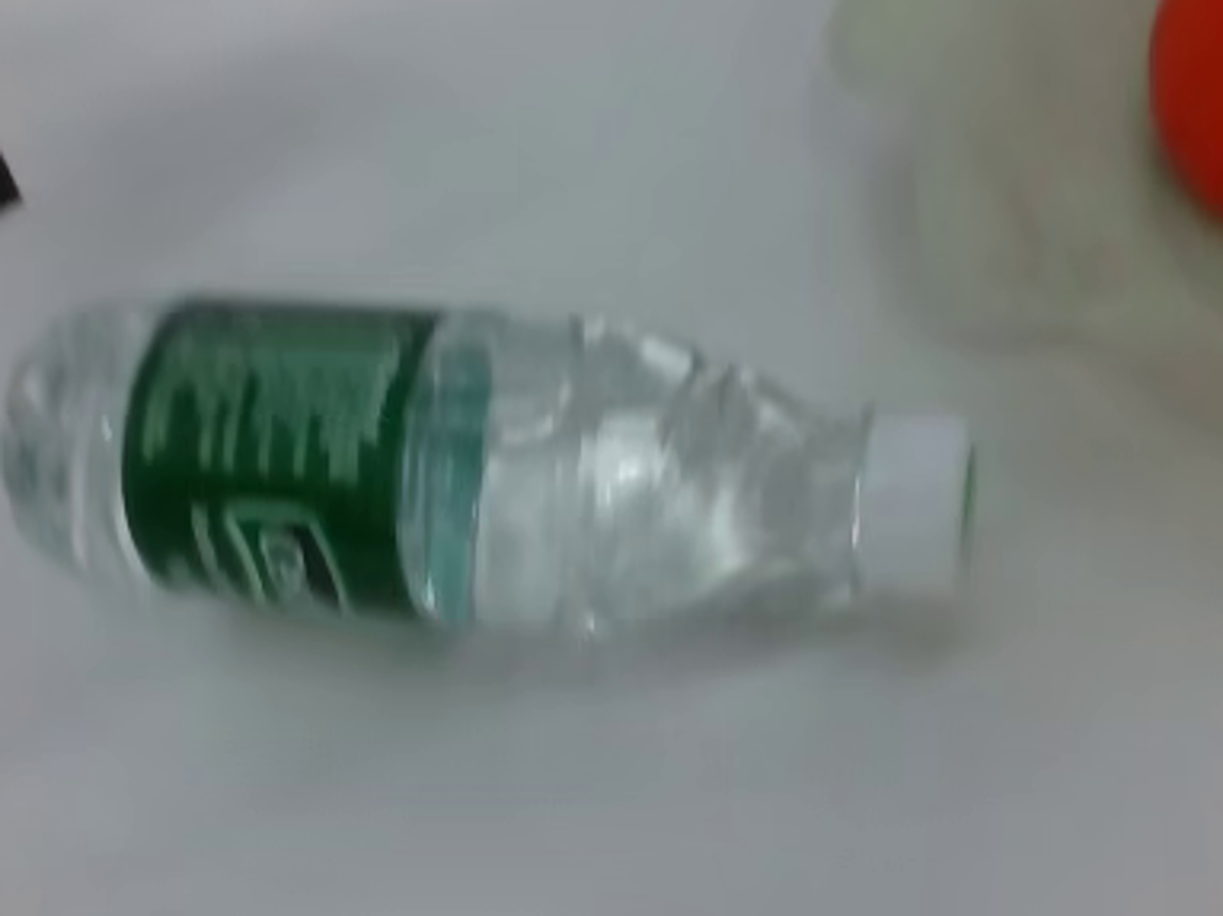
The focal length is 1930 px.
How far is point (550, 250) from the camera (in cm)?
44.0
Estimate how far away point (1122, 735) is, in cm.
33.5
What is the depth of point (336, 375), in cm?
34.1
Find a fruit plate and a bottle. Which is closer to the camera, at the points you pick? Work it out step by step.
Fruit plate: pixel (994, 17), depth ≈ 42.3 cm
Bottle: pixel (470, 467), depth ≈ 33.5 cm
Depths: 33.5 < 42.3
Closer to the camera: bottle
